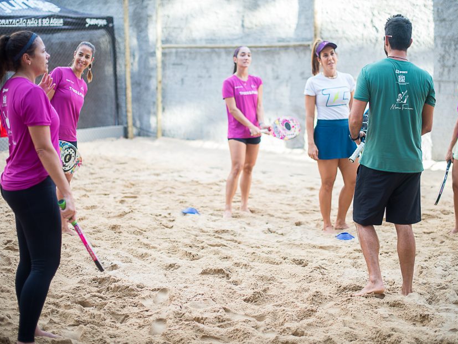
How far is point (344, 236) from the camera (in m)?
4.72
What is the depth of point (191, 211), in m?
5.57
